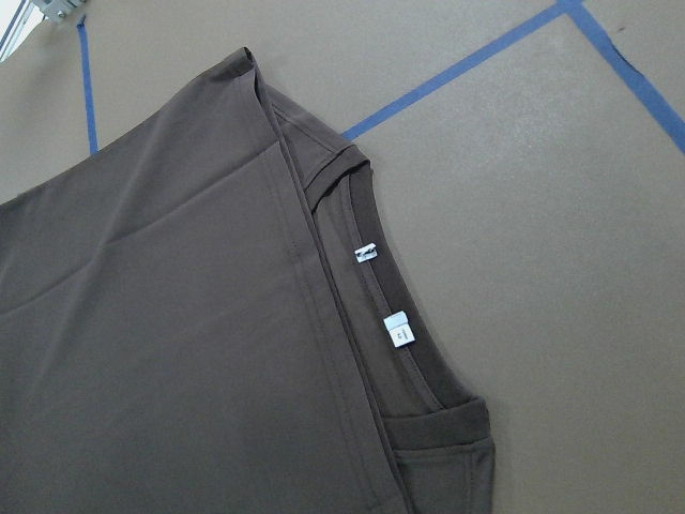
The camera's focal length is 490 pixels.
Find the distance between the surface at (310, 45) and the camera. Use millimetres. Maybe 400 mm.
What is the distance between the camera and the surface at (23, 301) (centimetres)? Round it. The surface at (23, 301) sits about 45 cm away.
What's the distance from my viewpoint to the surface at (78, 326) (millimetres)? It's 405 mm away.
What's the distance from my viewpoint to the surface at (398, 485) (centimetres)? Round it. That's 26 cm.
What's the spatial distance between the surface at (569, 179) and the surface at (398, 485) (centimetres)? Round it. Close to 19 cm.
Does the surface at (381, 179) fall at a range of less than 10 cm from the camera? no
